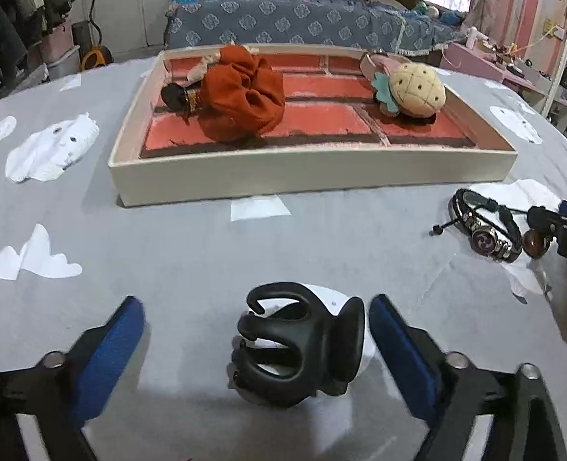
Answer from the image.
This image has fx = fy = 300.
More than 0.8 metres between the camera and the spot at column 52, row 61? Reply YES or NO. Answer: YES.
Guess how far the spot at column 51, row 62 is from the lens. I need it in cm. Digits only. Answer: 166.4
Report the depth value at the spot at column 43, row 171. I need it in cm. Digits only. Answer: 18.7
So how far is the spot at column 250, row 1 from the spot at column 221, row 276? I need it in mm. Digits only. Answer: 1478
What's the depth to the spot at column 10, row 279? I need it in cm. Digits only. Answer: 12.3
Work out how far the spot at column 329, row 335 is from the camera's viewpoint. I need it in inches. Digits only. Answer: 4.0
